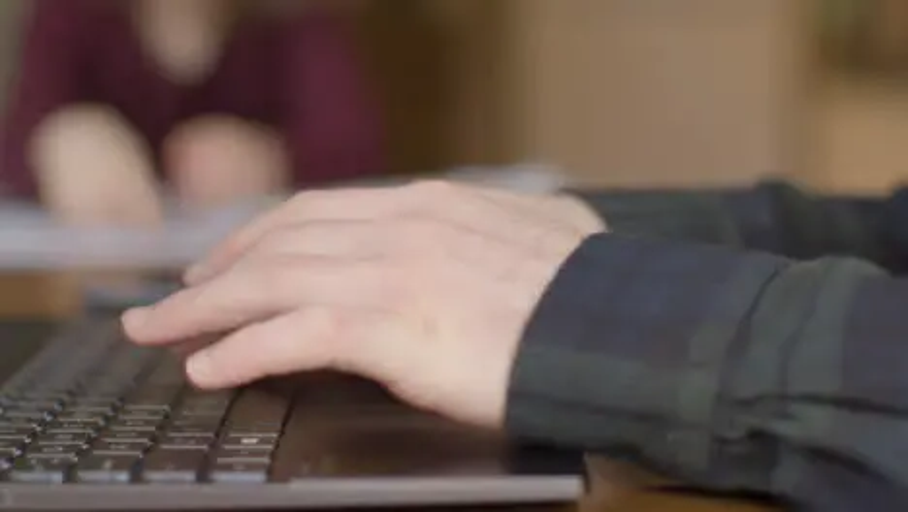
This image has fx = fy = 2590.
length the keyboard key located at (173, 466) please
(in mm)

About 16 mm.

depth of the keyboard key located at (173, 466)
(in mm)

About 663 mm.

